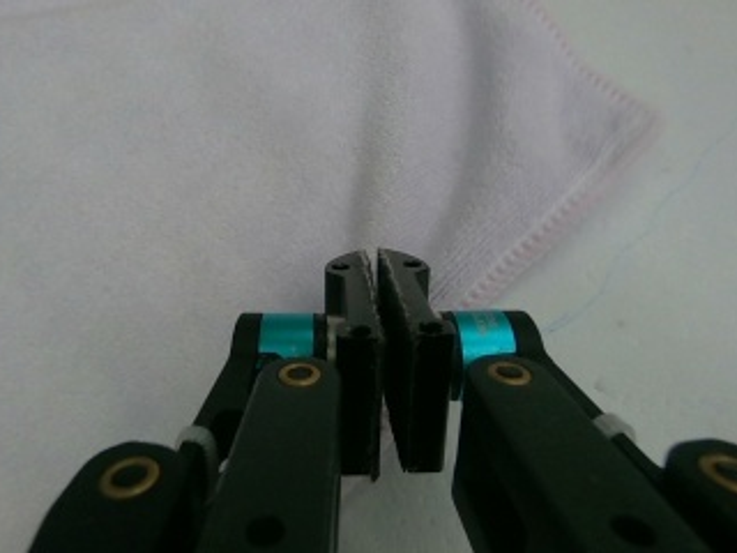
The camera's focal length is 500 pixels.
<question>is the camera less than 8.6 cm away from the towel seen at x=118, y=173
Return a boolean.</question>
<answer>false</answer>
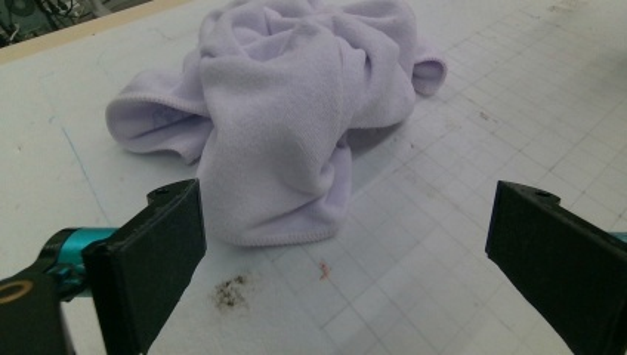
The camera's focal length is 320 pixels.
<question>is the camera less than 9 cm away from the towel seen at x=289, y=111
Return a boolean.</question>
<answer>false</answer>
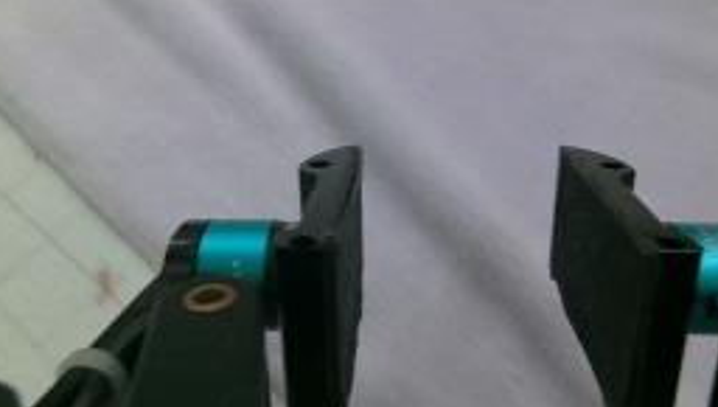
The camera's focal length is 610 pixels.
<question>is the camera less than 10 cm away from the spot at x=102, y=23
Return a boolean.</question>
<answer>false</answer>
